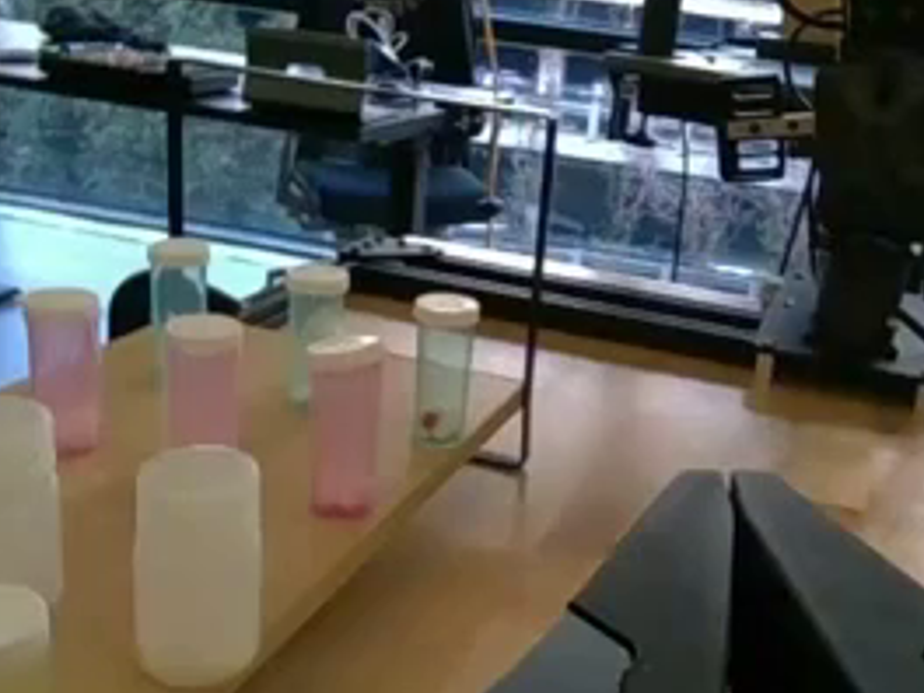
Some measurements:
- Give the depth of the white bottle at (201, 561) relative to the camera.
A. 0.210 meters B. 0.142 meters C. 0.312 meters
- C
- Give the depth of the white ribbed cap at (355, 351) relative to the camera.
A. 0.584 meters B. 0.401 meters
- B
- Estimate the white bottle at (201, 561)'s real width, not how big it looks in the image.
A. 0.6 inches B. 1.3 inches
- B
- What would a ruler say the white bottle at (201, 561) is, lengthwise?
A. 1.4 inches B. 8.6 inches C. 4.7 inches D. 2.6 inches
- D
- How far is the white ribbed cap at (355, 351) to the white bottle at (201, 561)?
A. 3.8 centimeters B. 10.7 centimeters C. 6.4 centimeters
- B
